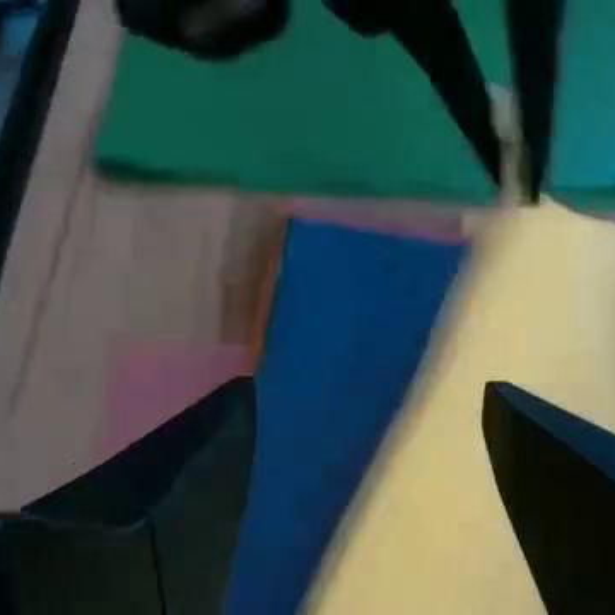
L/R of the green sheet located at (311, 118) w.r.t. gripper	left
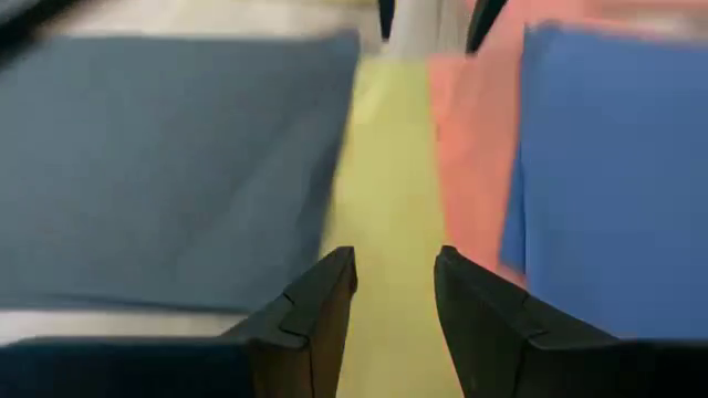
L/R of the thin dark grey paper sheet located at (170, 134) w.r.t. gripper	left
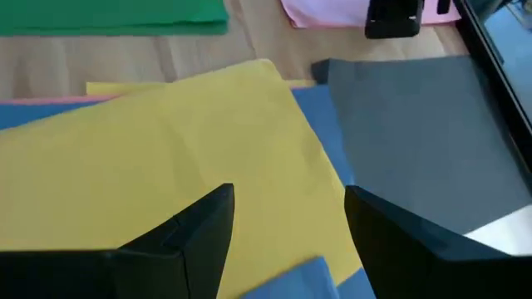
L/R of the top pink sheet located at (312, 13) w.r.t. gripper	right
